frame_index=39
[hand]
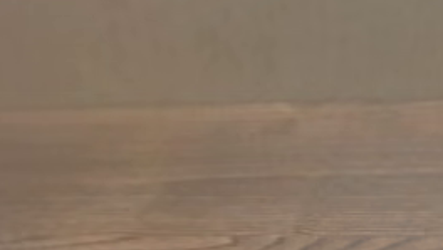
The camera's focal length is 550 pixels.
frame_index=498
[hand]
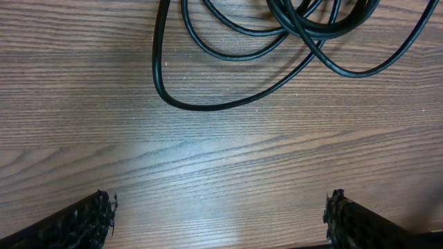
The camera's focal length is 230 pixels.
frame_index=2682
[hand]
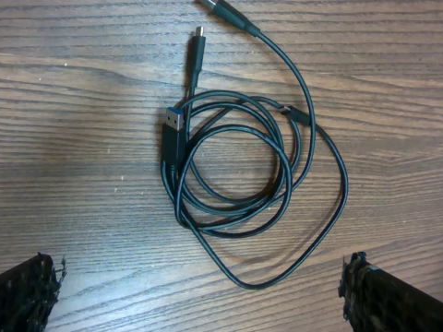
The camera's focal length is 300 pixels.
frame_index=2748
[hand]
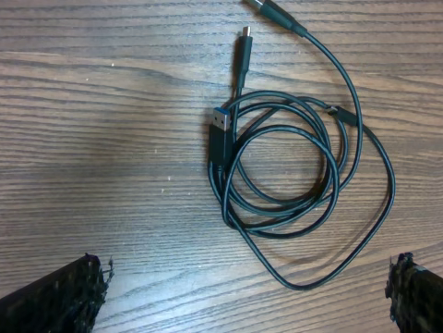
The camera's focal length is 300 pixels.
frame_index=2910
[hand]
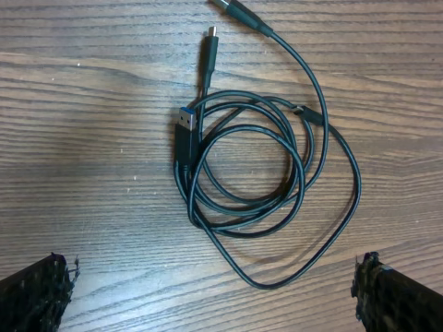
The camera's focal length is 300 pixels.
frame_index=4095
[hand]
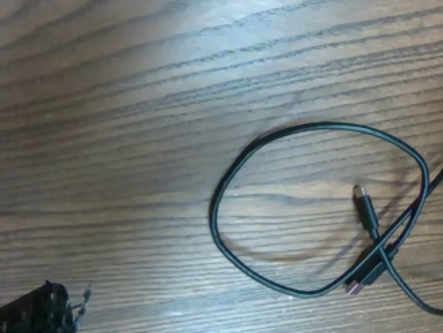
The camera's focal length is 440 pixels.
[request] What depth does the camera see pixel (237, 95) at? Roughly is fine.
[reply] Approximately 10 inches.
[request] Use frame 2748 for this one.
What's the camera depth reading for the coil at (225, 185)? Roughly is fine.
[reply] Approximately 9 inches.
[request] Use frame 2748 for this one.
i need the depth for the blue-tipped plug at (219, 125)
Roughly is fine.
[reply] Approximately 8 inches.
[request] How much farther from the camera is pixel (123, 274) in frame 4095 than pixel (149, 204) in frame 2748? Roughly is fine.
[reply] 2 inches.
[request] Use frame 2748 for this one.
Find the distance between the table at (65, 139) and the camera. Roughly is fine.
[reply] Approximately 8 inches.
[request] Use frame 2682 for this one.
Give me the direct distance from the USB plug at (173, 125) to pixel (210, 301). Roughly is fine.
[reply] Approximately 7 inches.
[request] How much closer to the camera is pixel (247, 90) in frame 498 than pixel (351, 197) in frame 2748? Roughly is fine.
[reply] 2 inches.
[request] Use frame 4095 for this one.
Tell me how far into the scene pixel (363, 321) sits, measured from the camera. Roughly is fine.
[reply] Approximately 13 inches.
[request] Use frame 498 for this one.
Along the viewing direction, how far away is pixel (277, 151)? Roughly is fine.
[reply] Approximately 10 inches.
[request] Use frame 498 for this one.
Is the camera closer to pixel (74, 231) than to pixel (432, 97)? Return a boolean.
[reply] True
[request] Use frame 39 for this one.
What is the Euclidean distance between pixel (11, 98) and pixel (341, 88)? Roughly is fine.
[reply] Approximately 16 inches.
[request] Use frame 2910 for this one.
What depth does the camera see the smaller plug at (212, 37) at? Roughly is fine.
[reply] Approximately 8 inches.
